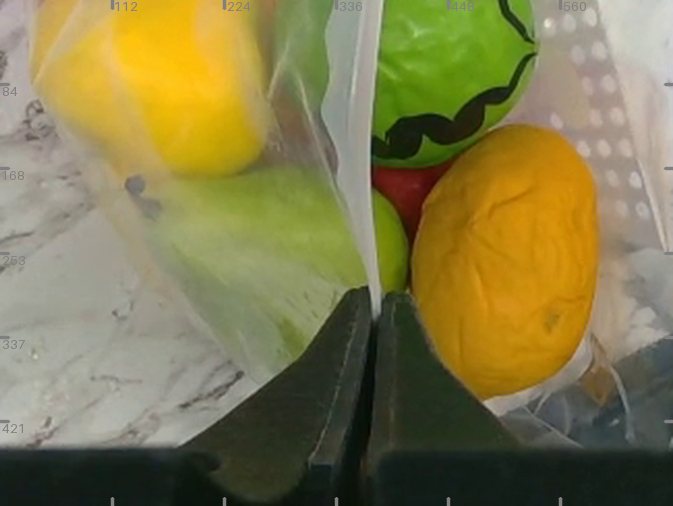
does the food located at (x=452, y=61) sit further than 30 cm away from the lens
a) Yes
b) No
b) No
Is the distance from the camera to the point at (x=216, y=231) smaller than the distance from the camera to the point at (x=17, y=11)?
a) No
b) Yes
b) Yes
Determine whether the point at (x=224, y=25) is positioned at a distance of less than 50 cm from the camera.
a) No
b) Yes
b) Yes
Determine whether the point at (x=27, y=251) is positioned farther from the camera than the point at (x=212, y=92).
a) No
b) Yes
b) Yes
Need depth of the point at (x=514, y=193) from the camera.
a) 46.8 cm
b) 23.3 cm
b) 23.3 cm
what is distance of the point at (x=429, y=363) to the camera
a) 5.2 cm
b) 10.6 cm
b) 10.6 cm
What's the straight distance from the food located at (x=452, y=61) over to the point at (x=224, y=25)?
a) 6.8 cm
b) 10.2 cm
a) 6.8 cm
